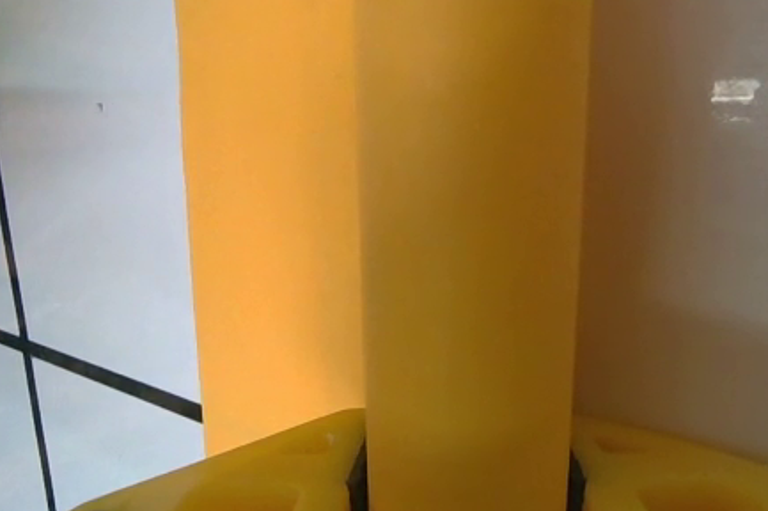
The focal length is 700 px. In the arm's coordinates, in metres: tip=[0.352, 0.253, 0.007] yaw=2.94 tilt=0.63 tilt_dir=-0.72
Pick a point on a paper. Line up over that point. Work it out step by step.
Paper: pixel (417, 105)
Going straight down, the gripper lands at: (481, 429)
Gap right in the picture ≈ 0.010 m (measured parallel to the ground, though from here the point appears left of the landing spot)
Gap up in the picture ≈ 0.046 m
Picture right, in the arm's axes = (cos(yaw), sin(yaw)) = (cos(2.94), sin(2.94)) = (-0.980, 0.200)
Picture up, in the arm's axes = (-sin(yaw), cos(yaw)) = (-0.200, -0.980)
Move = gap right × picture right + gap up × picture up = 0.010 × (-0.980, 0.200) + 0.046 × (-0.200, -0.980) = (-0.019, -0.043) m
Target = tip + move = (0.352, 0.253) + (-0.019, -0.043) = (0.333, 0.210) m
Length of the move = √((-0.019)² + (-0.043)²) = 0.047 m
Lined up to begin with (within 0.02 m)? 0.047 ≥ 0.02, so no
